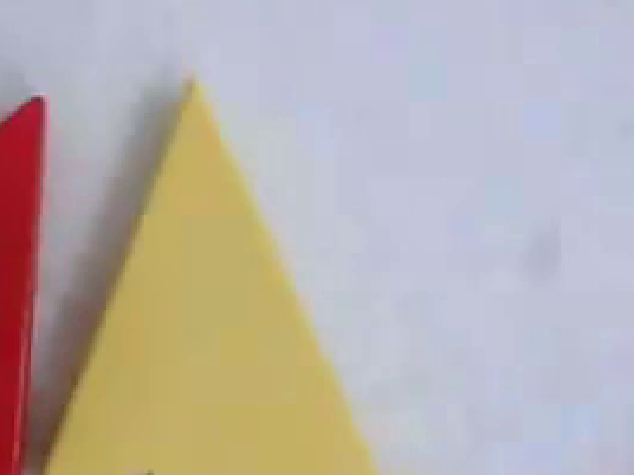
(1) Looking at this photo, what's the depth of pixel (396, 27)? Answer in cm.
Solution: 17.1
(2) How far back from the lens is the yellow triangle near (221, 376)? Answer in cm.
Solution: 15.2
(3) What is the depth value of pixel (112, 107)? Answer in cm.
Solution: 16.0
(4) Is pixel (400, 88) more than 10 cm from where the picture was taken?
Solution: Yes.
(5) Kindly provide the distance between the yellow triangle near (221, 376) and pixel (112, 107). Answer in cm.
Solution: 4.4
